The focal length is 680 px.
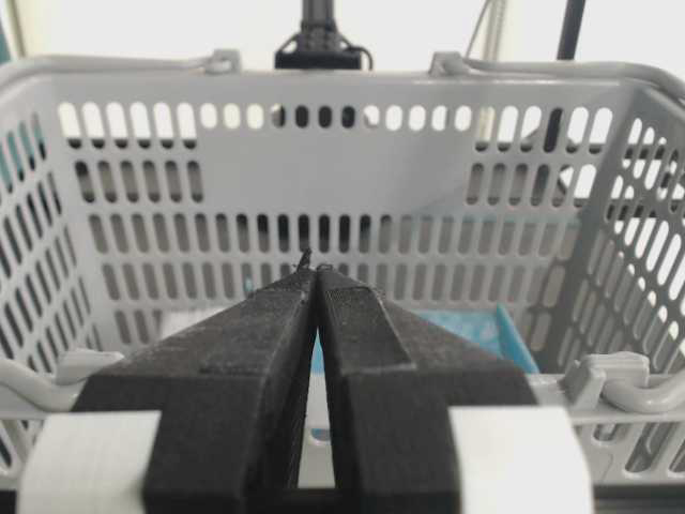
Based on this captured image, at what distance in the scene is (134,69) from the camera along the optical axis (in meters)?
0.412
